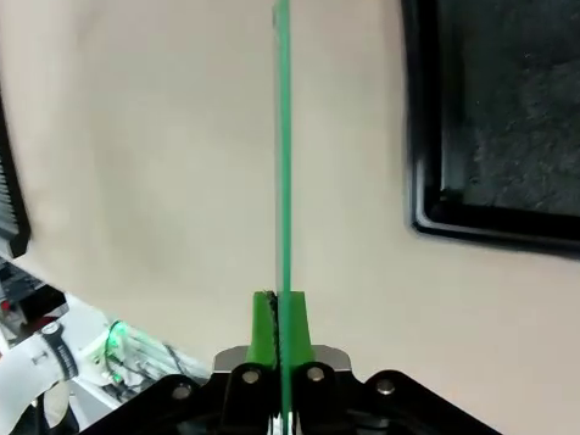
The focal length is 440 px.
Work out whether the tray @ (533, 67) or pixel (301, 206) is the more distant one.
pixel (301, 206)
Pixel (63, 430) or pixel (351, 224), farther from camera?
pixel (63, 430)
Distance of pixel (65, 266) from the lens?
57.2 centimeters
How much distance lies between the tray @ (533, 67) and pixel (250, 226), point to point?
23.1 centimeters
